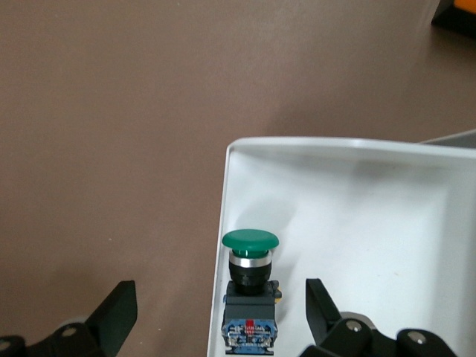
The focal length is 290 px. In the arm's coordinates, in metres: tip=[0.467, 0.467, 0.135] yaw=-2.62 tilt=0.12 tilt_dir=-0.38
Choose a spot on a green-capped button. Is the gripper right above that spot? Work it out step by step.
Green-capped button: at (248, 243)
Spot straight below the gripper: (226, 267)
Offset right in the image: about 0.015 m
Offset up in the image: about 0.019 m
Image right, in the arm's axes = (cos(yaw), sin(yaw)) = (cos(-2.62), sin(-2.62)) = (-0.867, -0.498)
Image up, in the arm's axes = (-sin(yaw), cos(yaw)) = (0.498, -0.867)
Move = offset right * image right + offset up * image up = 0.015 * (-0.867, -0.498) + 0.019 * (0.498, -0.867) = (-0.004, -0.024) m
Goal = tip + move = (0.467, 0.467) + (-0.004, -0.024) = (0.463, 0.443) m
Distance to move = sqrt((-0.004)^2 + (-0.024)^2) = 0.024 m
Lined up (within 0.02 m)? 0.024 >= 0.02, so no
